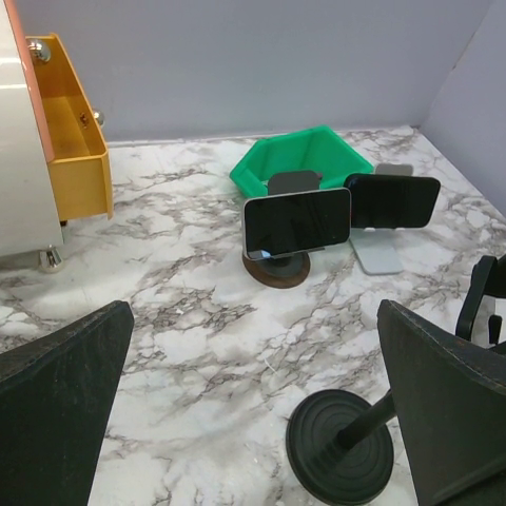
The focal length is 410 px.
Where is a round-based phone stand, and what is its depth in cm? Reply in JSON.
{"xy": [338, 440], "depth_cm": 41.4}
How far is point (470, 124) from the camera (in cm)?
84.2
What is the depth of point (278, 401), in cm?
43.8
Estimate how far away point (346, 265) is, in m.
0.59
